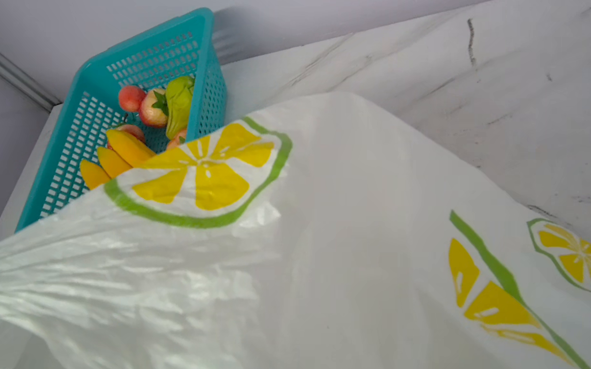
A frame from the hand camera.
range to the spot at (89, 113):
0.503 m
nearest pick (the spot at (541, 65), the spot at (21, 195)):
The spot at (541, 65)
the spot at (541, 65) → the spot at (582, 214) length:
0.157 m
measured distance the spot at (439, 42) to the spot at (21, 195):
0.775 m
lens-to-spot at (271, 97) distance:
0.481 m
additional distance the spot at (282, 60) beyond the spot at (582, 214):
0.217 m
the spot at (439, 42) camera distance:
0.423 m
